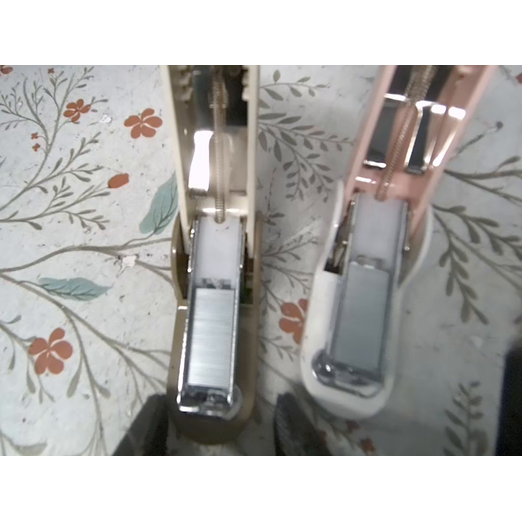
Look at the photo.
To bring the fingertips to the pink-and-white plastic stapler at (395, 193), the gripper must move 54mm to the right, 55mm up and 28mm forward.
